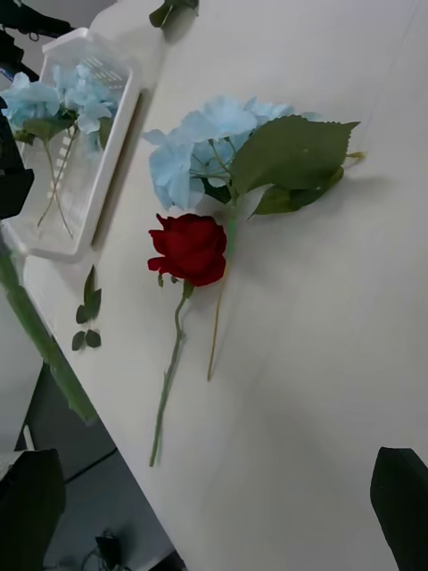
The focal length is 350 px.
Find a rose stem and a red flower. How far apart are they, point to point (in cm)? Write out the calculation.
Rose stem: at (168, 377), depth ≈ 43.4 cm
Red flower: at (196, 251), depth ≈ 37.3 cm
Difference across the image ≈ 15.5 cm
Depth difference = 43.4 − 37.3 = 6.1 cm
Total distance = √(difference across the image² + depth difference²) = √(15.5² + 6.1²) = 16.7 cm
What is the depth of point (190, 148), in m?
0.286
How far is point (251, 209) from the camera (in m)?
0.374
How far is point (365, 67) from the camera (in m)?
0.300
